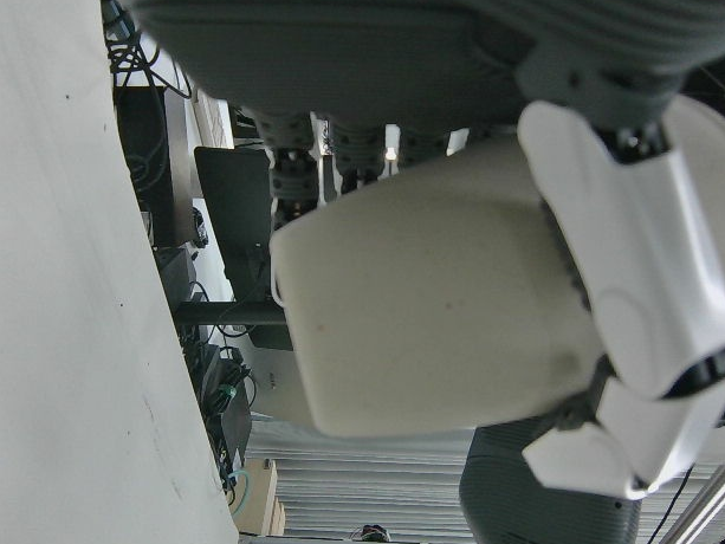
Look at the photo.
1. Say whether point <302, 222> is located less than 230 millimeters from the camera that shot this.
Yes.
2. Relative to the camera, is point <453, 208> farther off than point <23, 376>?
No.
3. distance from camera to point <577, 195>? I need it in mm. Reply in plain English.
Roughly 80 millimeters from the viewpoint.
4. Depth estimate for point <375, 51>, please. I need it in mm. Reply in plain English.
Looks like 78 millimeters.
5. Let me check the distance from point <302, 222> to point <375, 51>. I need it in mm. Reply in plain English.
roughly 48 millimeters
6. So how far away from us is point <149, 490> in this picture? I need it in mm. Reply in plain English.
I'd say 728 millimeters.
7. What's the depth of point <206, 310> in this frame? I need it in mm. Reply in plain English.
It's about 922 millimeters away.
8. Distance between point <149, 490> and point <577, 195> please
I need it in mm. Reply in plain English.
I'd say 780 millimeters.
